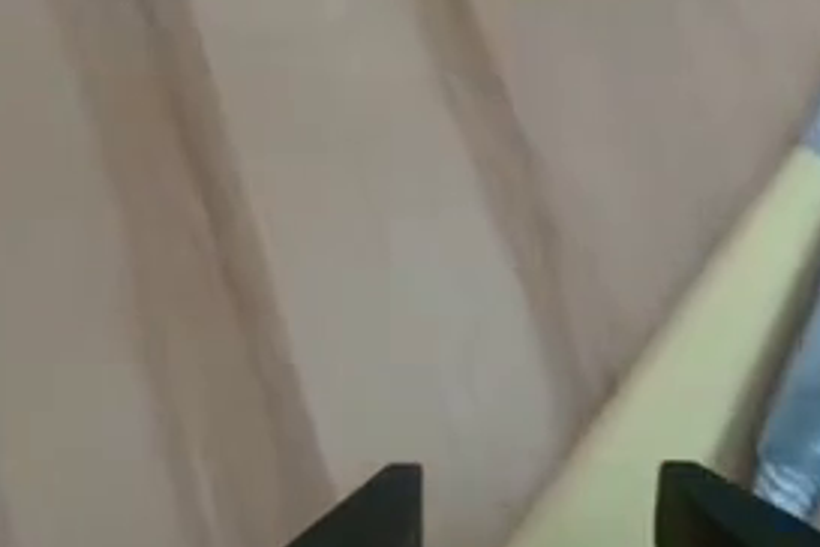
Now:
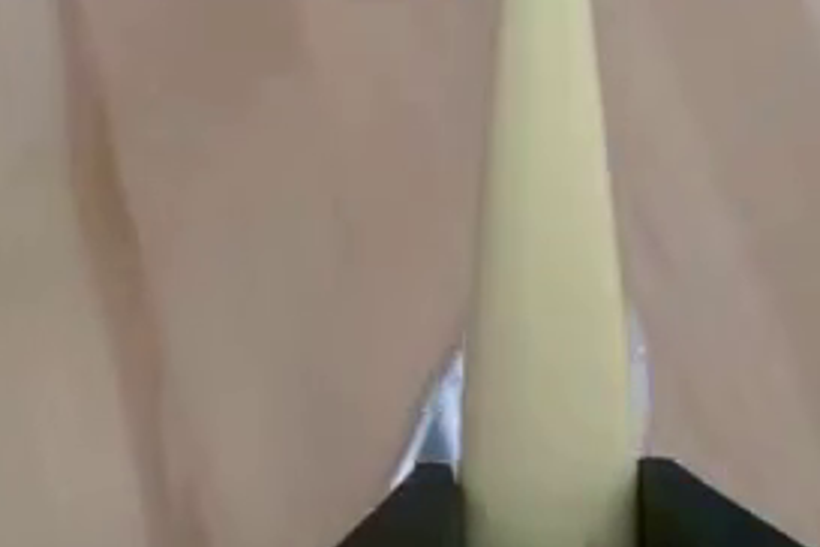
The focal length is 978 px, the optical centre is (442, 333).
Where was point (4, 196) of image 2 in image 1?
[355, 38]
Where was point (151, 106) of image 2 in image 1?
out of view
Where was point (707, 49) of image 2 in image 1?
out of view
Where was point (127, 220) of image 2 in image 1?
[498, 54]
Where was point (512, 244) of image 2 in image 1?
moved
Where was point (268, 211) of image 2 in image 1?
[660, 31]
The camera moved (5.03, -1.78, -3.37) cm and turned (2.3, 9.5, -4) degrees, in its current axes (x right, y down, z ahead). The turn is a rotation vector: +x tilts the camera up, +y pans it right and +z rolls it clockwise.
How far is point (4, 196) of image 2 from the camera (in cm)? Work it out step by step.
Match in image 1: (355, 38)
Lens distortion: small
Corrected for the turn = (355, 38) rotated by (-2.3, -9.5, 4) degrees = (210, 62)
Parallax in x = 210 - 4 = 206 px
Pixels from centre = 210 - 442 = -232 px
Depth = (focal length × move right - pixels from centre × move ahead) / parallax = (978 × 5.03 - (-232) × (-3.37)) / 206 = (4919.34 - 781.84) / 206 = 4137.5 / 206 = 20.1 cm
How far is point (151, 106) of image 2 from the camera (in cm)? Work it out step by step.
Match in image 1: out of view, so can't triangulate
Depth ≈ 21.0 cm
